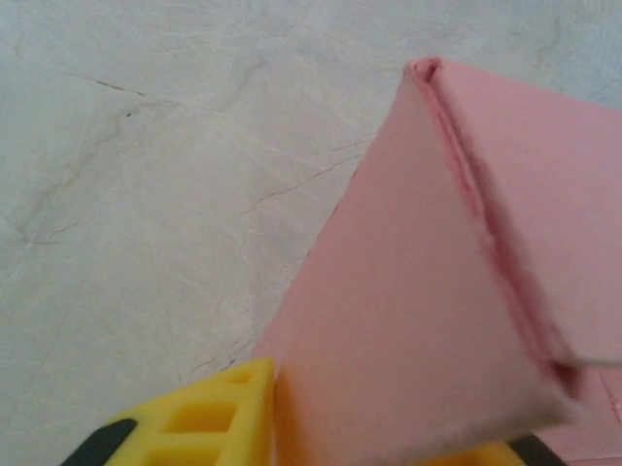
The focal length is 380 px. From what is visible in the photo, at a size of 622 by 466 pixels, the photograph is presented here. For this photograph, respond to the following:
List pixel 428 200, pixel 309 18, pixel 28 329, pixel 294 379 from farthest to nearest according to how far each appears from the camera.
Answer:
1. pixel 309 18
2. pixel 28 329
3. pixel 294 379
4. pixel 428 200

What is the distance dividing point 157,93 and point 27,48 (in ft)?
0.159

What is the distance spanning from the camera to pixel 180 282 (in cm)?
12.3

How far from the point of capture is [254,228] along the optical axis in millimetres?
140

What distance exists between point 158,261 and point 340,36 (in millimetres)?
159

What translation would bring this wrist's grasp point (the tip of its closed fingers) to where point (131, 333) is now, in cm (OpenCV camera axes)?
(-5.2, -0.6, 2.0)

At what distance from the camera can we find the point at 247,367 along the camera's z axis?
0.274 feet

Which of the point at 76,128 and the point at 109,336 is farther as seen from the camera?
the point at 76,128

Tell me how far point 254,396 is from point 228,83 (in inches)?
5.46

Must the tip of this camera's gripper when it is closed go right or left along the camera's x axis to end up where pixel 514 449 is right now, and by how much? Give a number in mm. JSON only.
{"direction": "right", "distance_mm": 29}

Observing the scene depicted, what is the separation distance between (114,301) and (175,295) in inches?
0.70

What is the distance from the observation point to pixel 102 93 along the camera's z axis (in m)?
0.144

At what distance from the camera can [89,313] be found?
0.111 metres

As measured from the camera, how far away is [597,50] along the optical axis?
1.012 feet

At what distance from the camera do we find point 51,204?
0.397 feet

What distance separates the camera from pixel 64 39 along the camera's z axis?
150mm

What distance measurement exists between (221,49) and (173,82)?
0.032 metres

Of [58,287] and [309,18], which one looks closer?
[58,287]

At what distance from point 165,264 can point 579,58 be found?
0.340m

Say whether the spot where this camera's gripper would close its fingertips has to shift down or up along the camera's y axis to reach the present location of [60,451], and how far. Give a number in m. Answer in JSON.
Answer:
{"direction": "down", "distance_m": 0.020}

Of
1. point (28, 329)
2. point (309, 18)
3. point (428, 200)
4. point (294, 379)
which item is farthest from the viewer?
point (309, 18)

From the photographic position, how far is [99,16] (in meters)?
0.160

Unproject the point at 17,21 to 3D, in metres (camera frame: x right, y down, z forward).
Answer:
(-0.111, -0.082, 0.146)

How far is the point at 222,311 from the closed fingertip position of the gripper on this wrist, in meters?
0.043

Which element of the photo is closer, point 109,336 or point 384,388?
point 384,388

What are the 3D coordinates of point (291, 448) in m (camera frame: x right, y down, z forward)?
(-0.003, 0.042, 0.074)

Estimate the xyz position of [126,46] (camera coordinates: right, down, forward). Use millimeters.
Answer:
(-75, -79, 158)
